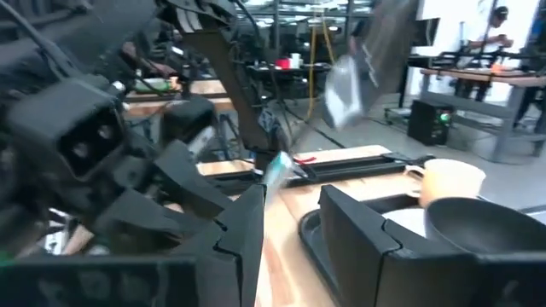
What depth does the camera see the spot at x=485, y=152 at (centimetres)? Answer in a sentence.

Measured from the camera, the spot at x=485, y=152 is 305.7 cm away.

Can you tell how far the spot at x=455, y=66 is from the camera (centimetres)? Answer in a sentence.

Along the camera's viewing axis, the spot at x=455, y=66 is 352.0 cm out.

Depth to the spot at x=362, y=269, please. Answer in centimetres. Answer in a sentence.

The camera sees the spot at x=362, y=269 at a depth of 7.1 cm.

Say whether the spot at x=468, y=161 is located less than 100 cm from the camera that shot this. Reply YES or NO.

NO

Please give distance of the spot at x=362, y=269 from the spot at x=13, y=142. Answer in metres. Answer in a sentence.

Between the spot at x=362, y=269 and the spot at x=13, y=142, the distance is 0.201 m.

